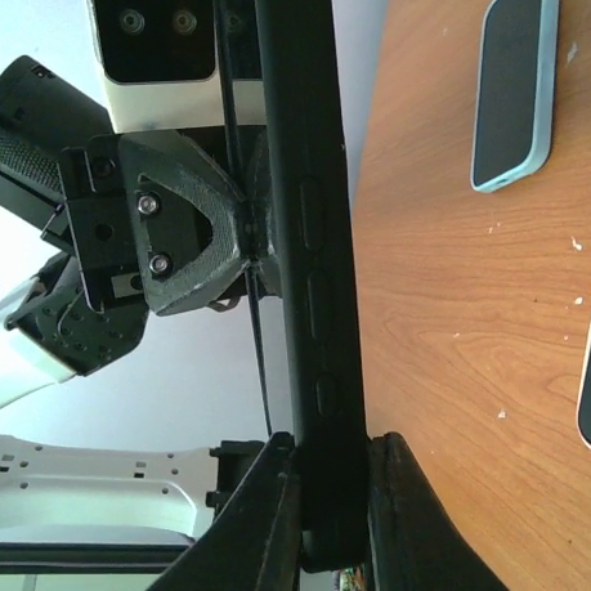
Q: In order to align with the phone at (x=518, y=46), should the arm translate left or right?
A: Should be right.
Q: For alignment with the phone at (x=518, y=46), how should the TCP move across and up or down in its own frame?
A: Shift 12.0 centimeters right and 5.6 centimeters up.
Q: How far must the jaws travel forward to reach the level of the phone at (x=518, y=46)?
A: That'd be 30.1 centimeters.
